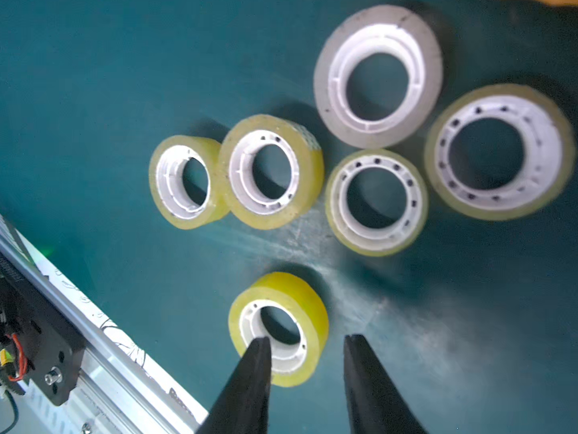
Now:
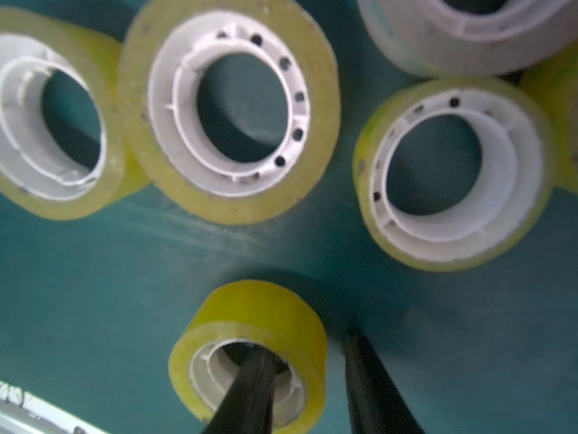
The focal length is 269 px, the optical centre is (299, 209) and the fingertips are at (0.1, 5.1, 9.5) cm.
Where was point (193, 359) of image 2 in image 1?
[237, 316]
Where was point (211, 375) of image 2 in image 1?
[251, 329]
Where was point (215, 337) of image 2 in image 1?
[257, 299]
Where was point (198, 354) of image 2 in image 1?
[241, 313]
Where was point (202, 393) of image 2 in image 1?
[245, 339]
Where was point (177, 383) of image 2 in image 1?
[233, 331]
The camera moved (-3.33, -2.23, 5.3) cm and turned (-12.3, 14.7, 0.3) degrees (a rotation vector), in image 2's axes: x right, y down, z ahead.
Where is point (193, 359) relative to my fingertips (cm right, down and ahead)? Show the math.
Match in image 1: (237, 316)
Lens distortion: small
Corrected for the turn = (237, 316) rotated by (12.3, -14.7, -0.3) degrees = (165, 261)
Shift in y = 261 - 359 = -98 px
Pixels from centre = 261 - 209 = 52 px
Depth = (focal length · move down - pixels from centre · move ahead) / shift = (269 · (-2.23) - 52 · 5.3) / (-98) = (-599.87 - 275.6) / (-98) = -875.47 / (-98) = 8.9 cm
Right of the camera ≈ -3.6 cm
Down from the camera ≈ 4.6 cm
Offset = (right, down, depth) - fingertips = (-3.6, 4.6, 8.9) - (0.1, 5.1, 9.5) = (-3.7, -0.5, -0.6) cm
Would closing now pinch that exact spot? maybe
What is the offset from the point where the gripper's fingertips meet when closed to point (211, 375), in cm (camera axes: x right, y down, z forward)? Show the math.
Match in image 1: (251, 329)
Lens distortion: small
Corrected for the turn = (251, 329) rotated by (12.3, -14.7, -0.3) degrees = (181, 272)
Shift in y = 272 - 375 = -103 px
Pixels from centre = 272 - 209 = 63 px
Depth = (focal length · move down - pixels from centre · move ahead) / shift = (269 · (-2.23) - 63 · 5.3) / (-103) = (-599.87 - 333.9) / (-103) = -933.77 / (-103) = 9.1 cm
Right of the camera ≈ -3.0 cm
Down from the camera ≈ 5.2 cm
Offset = (right, down, depth) - fingertips = (-3.0, 5.2, 9.1) - (0.1, 5.1, 9.5) = (-3.1, 0.1, -0.4) cm
Would closing now pinch that exact spot? maybe
